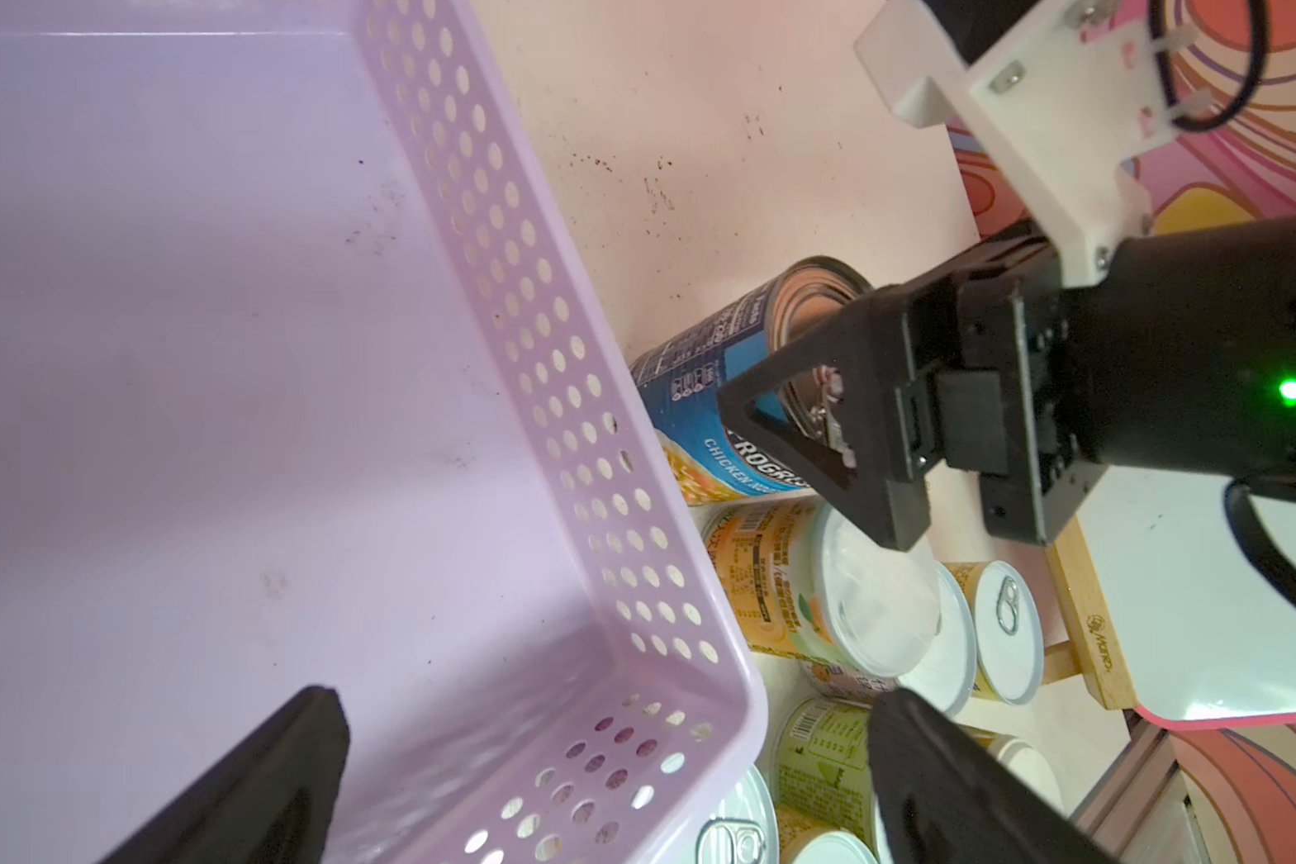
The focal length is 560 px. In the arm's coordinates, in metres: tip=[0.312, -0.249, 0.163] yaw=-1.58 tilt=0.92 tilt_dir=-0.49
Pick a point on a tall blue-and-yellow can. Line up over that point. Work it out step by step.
Tall blue-and-yellow can: at (704, 382)
Going straight down, the gripper lands at: (411, 652)
Error right in the picture ≈ 0.090 m
Error up in the picture ≈ 0.097 m
Picture right, in the arm's axes = (cos(yaw), sin(yaw)) = (cos(-1.58), sin(-1.58)) = (-0.009, -1.000)
Picture up, in the arm's axes = (-sin(yaw), cos(yaw)) = (1.000, -0.009)
Move = error right * picture right + error up * picture up = 0.090 * (-0.009, -1.000) + 0.097 * (1.000, -0.009) = (0.096, -0.091) m
Goal = tip + move = (0.312, -0.249) + (0.096, -0.091) = (0.408, -0.340) m
Distance to move = sqrt(0.096^2 + (-0.091)^2) = 0.132 m
Already lined up (within 0.02 m)? 0.132 >= 0.02, so no
